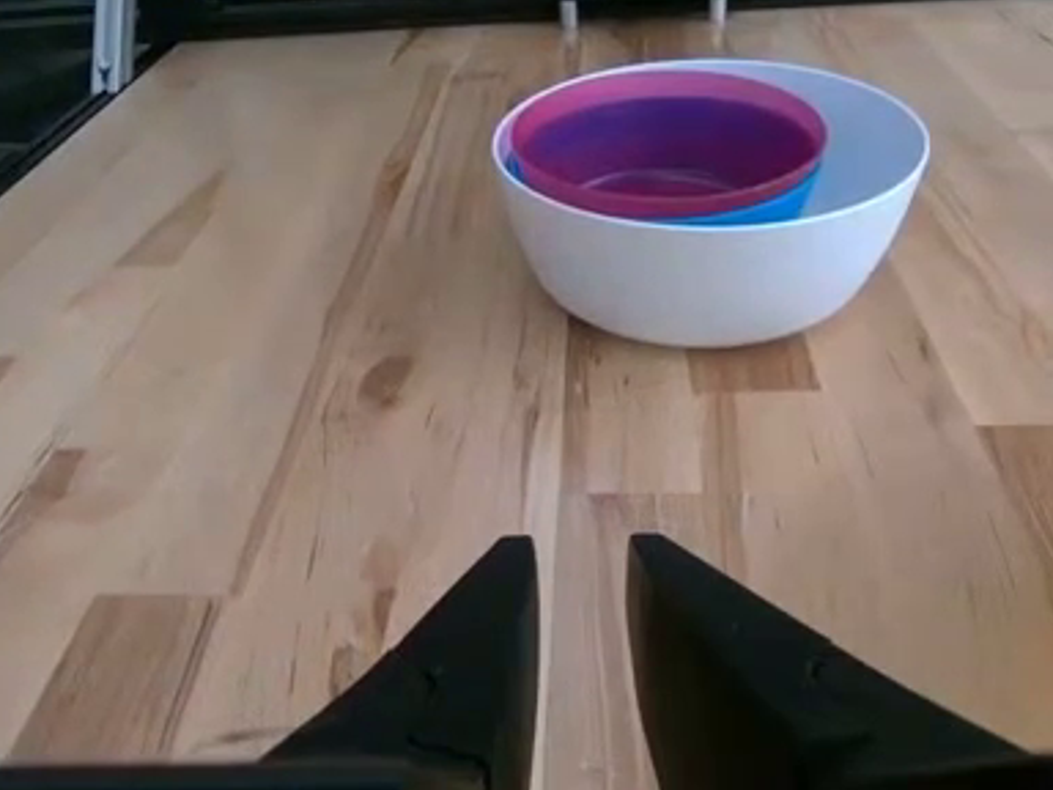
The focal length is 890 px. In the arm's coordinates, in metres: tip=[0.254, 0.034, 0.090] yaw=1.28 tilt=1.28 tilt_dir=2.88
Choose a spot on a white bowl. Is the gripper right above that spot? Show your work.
White bowl: at (675, 286)
Going straight down, the gripper lands: below the picture
Gap right in the picture ≈ 0.044 m
Gap up in the picture ≈ 0.188 m
Picture right, in the arm's axes = (cos(yaw), sin(yaw)) = (cos(1.28), sin(1.28)) = (0.287, 0.958)
Picture up, in the arm's axes = (-sin(yaw), cos(yaw)) = (-0.958, 0.287)
Move = gap right × picture right + gap up × picture up = 0.044 × (0.287, 0.958) + 0.188 × (-0.958, 0.287) = (-0.167, 0.096) m
Goal = tip + move = (0.254, 0.034) + (-0.167, 0.096) = (0.087, 0.130) m
Length of the move = √((-0.167)² + 0.096²) = 0.193 m
Lined up (within 0.02 m)? 0.193 ≥ 0.02, so no
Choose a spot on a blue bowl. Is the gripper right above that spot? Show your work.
Blue bowl: at (774, 209)
Going straight down, the gripper lands: below the picture
Gap right in the picture ≈ 0.081 m
Gap up in the picture ≈ 0.211 m
Picture right, in the arm's axes = (cos(yaw), sin(yaw)) = (cos(1.28), sin(1.28)) = (0.287, 0.958)
Picture up, in the arm's axes = (-sin(yaw), cos(yaw)) = (-0.958, 0.287)
Move = gap right × picture right + gap up × picture up = 0.081 × (0.287, 0.958) + 0.211 × (-0.958, 0.287) = (-0.179, 0.138) m
Goal = tip + move = (0.254, 0.034) + (-0.179, 0.138) = (0.075, 0.172) m
Length of the move = √((-0.179)² + 0.138²) = 0.226 m
Lined up (within 0.02 m)? 0.226 ≥ 0.02, so no
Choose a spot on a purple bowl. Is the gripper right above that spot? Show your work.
Purple bowl: at (645, 144)
Going straight down, the gripper lands: below the picture
Gap right in the picture ≈ 0.050 m
Gap up in the picture ≈ 0.310 m
Picture right, in the arm's axes = (cos(yaw), sin(yaw)) = (cos(1.28), sin(1.28)) = (0.287, 0.958)
Picture up, in the arm's axes = (-sin(yaw), cos(yaw)) = (-0.958, 0.287)
Move = gap right × picture right + gap up × picture up = 0.050 × (0.287, 0.958) + 0.310 × (-0.958, 0.287) = (-0.283, 0.137) m
Goal = tip + move = (0.254, 0.034) + (-0.283, 0.137) = (-0.029, 0.171) m
Length of the move = √((-0.283)² + 0.137²) = 0.314 m
Lined up (within 0.02 m)? 0.314 ≥ 0.02, so no
